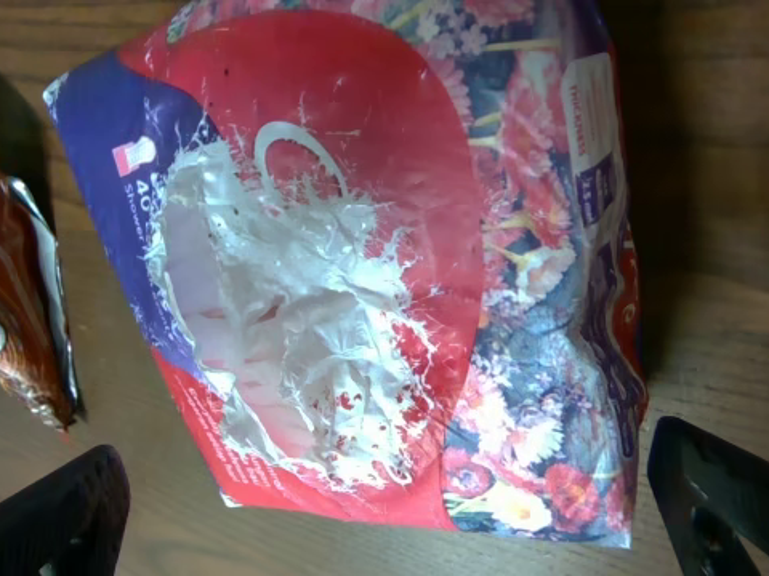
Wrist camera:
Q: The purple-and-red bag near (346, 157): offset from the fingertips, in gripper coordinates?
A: Left: 0.4 centimetres, then up: 5.4 centimetres, then forward: 1.9 centimetres
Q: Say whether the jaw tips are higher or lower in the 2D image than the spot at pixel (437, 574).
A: Higher
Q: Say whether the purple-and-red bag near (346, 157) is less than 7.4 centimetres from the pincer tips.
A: Yes
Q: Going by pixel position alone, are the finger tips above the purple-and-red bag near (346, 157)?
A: No
